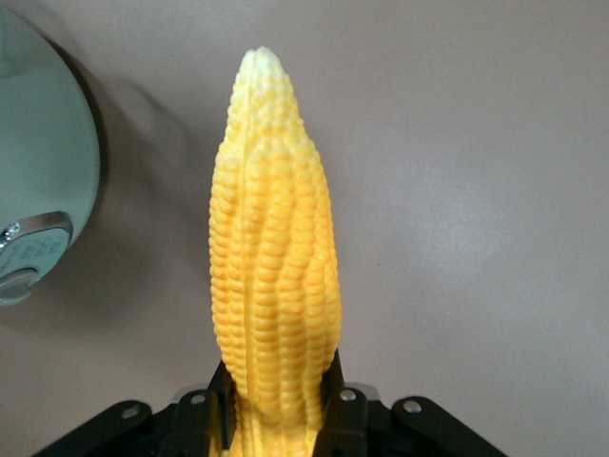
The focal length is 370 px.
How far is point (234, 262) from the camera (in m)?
0.115
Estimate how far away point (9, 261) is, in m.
0.250
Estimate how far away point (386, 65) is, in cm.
30.5
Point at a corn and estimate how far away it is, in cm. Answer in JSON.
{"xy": [276, 294], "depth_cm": 11.4}
